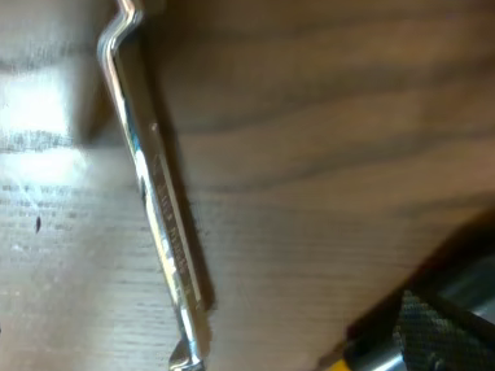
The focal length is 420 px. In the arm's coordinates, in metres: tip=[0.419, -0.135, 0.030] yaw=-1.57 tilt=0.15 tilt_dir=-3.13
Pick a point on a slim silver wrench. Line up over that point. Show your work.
Slim silver wrench: at (160, 210)
Going straight down, the gripper lands at: (193, 209)
Error right in the picture ≈ -0.010 m
Error up in the picture ≈ 0.005 m
Picture right, in the arm's axes = (cos(yaw), sin(yaw)) = (cos(-1.57), sin(-1.57)) = (0.001, -1.000)
Picture up, in the arm's axes = (-sin(yaw), cos(yaw)) = (1.000, 0.001)
Move = error right × picture right + error up × picture up = -0.010 × (0.001, -1.000) + 0.005 × (1.000, 0.001) = (0.005, 0.010) m
New position = tip + move = (0.419, -0.135) + (0.005, 0.010) = (0.424, -0.125) m
Length of the move = √(0.005² + 0.010²) = 0.011 m
Already lined up (within 0.02 m)? 0.011 < 0.02, so yes
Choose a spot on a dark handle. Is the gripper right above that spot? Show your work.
Dark handle: at (489, 276)
Going straight down, the gripper lands at: (193, 209)
Error right in the picture ≈ 0.087 m
Error up in the picture ≈ -0.012 m
Picture right, in the arm's axes = (cos(yaw), sin(yaw)) = (cos(-1.57), sin(-1.57)) = (0.001, -1.000)
Picture up, in the arm's axes = (-sin(yaw), cos(yaw)) = (1.000, 0.001)
Move = error right × picture right + error up × picture up = 0.087 × (0.001, -1.000) + (-0.012) × (1.000, 0.001) = (-0.012, -0.087) m
New position = tip + move = (0.419, -0.135) + (-0.012, -0.087) = (0.407, -0.222) m
Length of the move = √((-0.012)² + (-0.087)²) = 0.088 m
Lined up (within 0.02 m)? 0.088 ≥ 0.02, so no
